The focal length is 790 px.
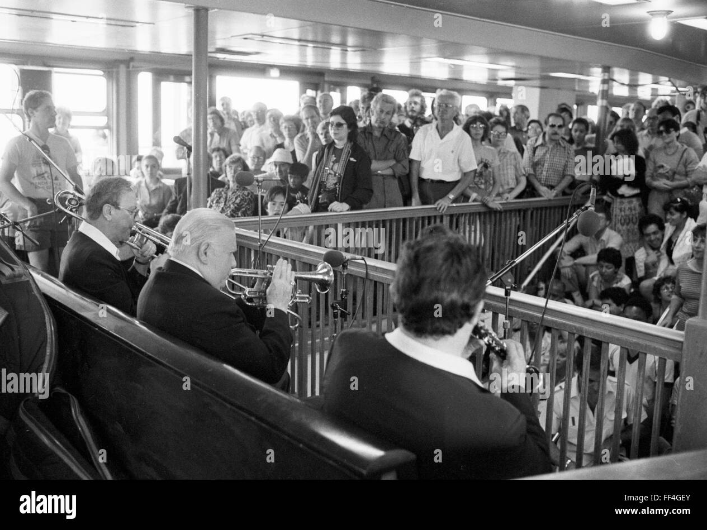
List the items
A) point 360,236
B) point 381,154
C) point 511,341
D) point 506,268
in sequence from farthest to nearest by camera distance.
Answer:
point 381,154
point 360,236
point 506,268
point 511,341

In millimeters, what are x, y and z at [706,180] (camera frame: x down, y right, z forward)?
(-683, 2836, 6370)

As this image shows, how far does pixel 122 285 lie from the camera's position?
325 centimetres

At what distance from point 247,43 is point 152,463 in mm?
7148

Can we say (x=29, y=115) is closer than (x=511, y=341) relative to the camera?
No

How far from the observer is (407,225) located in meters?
5.48

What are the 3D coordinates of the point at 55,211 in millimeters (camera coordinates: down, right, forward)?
(-313, -1757, 4679)

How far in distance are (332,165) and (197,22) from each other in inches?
51.3

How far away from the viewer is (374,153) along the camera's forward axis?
20.3 ft

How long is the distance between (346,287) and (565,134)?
4.60 m

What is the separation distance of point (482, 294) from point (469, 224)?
4.21 m

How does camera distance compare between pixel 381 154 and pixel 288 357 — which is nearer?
pixel 288 357

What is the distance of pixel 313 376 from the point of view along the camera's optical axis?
3.64m

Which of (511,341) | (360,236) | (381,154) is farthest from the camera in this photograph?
(381,154)

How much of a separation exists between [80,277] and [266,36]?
215 inches

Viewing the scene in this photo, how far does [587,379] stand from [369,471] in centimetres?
120

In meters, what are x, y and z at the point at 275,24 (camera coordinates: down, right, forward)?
(-2.14, -0.70, 7.06)

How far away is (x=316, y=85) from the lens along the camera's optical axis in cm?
1241

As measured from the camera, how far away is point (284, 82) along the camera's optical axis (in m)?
12.0

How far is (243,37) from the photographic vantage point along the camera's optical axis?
819 centimetres

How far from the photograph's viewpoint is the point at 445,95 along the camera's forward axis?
237 inches

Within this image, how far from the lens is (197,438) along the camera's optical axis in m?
1.99
